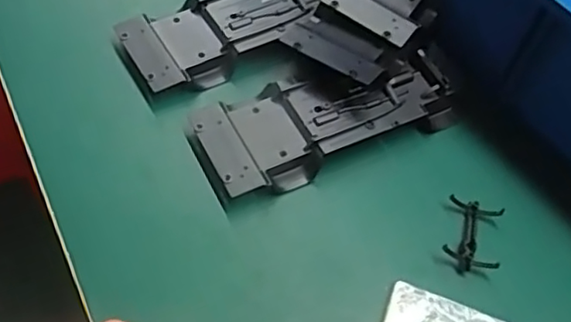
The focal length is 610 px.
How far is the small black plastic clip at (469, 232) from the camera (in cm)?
38.6
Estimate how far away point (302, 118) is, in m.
0.409
